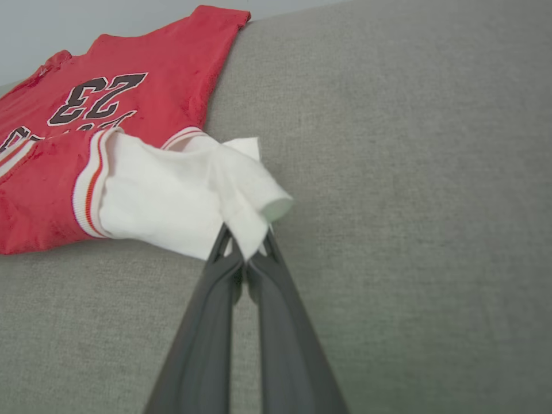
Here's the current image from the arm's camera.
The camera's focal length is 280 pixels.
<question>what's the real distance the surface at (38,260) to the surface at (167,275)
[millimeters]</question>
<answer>Around 105 mm.</answer>
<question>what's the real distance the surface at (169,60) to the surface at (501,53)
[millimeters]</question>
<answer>Around 304 mm.</answer>
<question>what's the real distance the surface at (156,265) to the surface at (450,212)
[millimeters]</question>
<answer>Around 167 mm.</answer>
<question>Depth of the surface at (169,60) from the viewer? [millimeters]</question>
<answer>It's roughly 300 mm from the lens.</answer>
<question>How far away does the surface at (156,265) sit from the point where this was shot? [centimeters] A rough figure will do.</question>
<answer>The camera is 16 cm from the surface at (156,265).</answer>
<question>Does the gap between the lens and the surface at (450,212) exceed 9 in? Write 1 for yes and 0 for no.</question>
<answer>0</answer>
